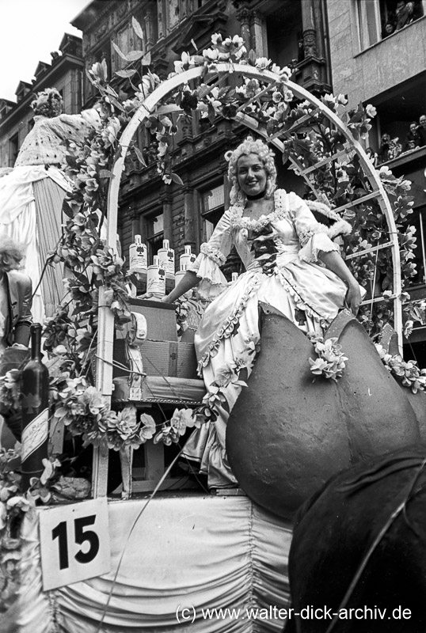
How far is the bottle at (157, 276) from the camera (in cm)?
380.7
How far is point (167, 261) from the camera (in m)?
4.18
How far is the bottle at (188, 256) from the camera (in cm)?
427.7
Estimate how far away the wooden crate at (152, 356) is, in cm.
303.5
